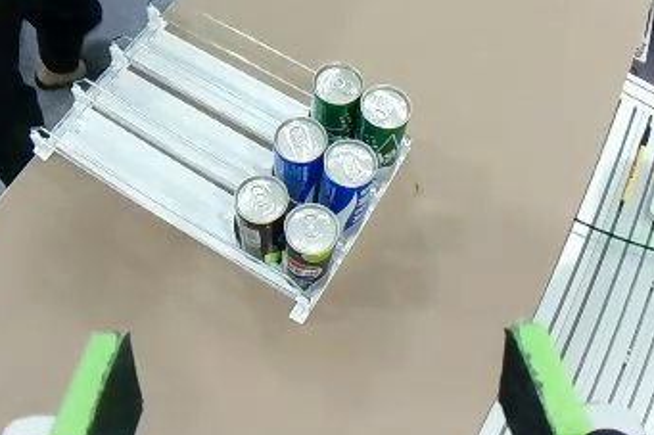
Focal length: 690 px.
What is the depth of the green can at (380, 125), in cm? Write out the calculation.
Actual span ≈ 4.8 cm
Opposite edges: (358, 121), (405, 131)
Span in the image = √((405 − 358)² + (131 − 121)²) = 48 px
Distance = focal length × actual span / span in the image = 690 × 4.8 / 48 = 69.0 cm
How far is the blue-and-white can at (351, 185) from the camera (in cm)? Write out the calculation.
Actual span ≈ 4.7 cm
Opposite edges: (322, 181), (371, 189)
Span in the image = √((371 − 322)² + (189 − 181)²) = 50 px
Distance = focal length × actual span / span in the image = 690 × 4.7 / 50 = 64.9 cm
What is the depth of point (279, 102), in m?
0.838
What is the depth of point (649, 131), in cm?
103.1
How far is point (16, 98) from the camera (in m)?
1.174
